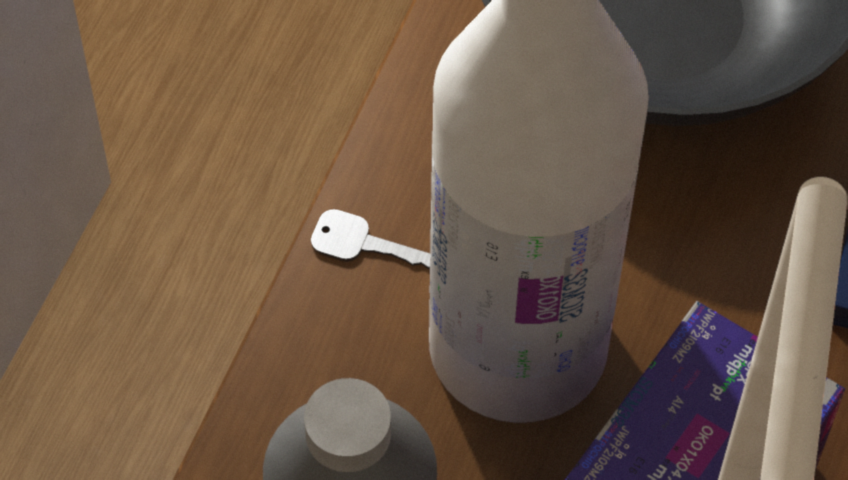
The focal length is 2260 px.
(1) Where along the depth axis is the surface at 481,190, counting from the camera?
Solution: 796 millimetres
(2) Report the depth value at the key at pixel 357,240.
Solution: 980 millimetres
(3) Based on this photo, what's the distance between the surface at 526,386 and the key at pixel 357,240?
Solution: 115 millimetres
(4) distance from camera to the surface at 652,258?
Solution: 980 millimetres
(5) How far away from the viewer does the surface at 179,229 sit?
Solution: 1812 millimetres
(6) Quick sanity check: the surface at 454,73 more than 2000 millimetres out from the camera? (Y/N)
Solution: N
